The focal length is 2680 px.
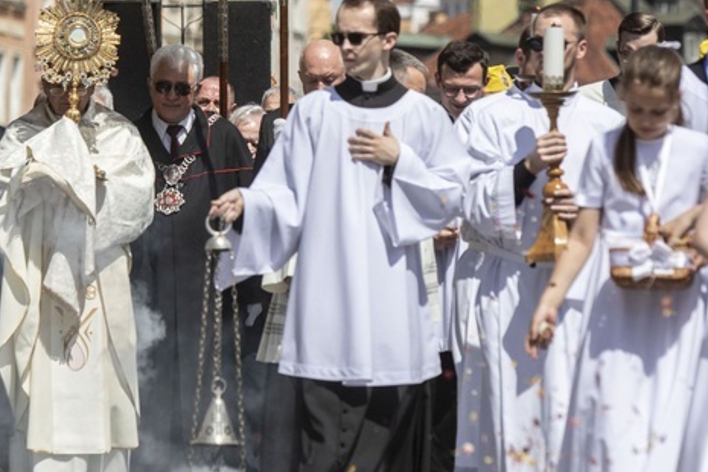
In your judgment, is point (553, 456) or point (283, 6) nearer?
point (553, 456)

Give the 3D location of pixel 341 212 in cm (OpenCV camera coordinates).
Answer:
(-5, -10, 1080)

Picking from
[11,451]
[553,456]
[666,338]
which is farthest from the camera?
[11,451]

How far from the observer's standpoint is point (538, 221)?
1131cm

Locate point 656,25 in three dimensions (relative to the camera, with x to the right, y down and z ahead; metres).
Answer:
(1.43, -0.99, 12.62)

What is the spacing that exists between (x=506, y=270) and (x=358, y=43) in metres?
1.32

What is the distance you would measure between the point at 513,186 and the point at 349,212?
29.2 inches

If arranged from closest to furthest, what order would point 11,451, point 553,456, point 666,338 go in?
point 666,338, point 553,456, point 11,451

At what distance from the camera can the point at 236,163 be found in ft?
44.9

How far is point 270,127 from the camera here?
13613mm

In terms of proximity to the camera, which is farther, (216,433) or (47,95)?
(47,95)

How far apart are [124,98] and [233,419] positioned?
302 cm

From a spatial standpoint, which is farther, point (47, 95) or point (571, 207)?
point (47, 95)

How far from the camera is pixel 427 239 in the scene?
11.7m

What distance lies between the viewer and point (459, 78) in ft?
44.6

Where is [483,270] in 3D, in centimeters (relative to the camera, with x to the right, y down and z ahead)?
(57, 15, 1175)

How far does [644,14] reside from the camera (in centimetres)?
1302

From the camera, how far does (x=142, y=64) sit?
53.2 feet

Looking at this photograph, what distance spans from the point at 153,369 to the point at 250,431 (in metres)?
0.65

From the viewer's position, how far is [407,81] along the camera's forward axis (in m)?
13.8

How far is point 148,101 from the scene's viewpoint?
1596cm

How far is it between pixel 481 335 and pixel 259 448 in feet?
6.61

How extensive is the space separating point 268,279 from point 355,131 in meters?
2.39
